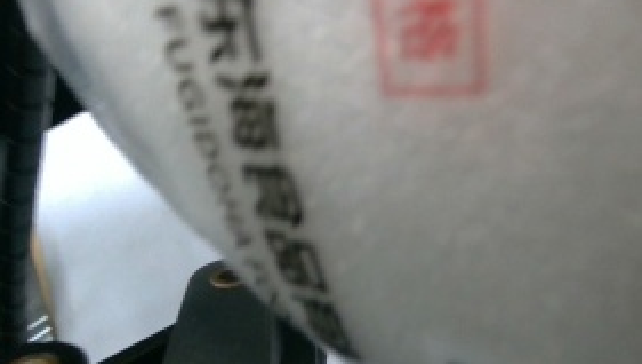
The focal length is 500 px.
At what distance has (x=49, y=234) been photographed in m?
0.278

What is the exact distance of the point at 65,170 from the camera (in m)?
0.314

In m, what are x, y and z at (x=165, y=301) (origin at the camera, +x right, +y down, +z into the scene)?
(-0.066, 0.051, 0.222)

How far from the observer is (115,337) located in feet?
0.712

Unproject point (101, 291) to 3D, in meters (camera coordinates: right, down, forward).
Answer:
(-0.099, 0.050, 0.237)

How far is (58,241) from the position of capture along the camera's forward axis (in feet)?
0.890

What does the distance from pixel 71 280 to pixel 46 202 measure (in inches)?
2.73

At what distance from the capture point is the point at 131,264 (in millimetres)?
243

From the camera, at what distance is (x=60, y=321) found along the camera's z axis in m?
0.234

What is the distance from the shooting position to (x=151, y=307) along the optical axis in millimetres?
221

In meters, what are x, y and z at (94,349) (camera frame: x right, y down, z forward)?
(-0.093, 0.069, 0.216)

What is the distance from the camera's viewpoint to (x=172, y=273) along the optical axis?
23.1cm

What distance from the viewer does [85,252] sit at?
258mm
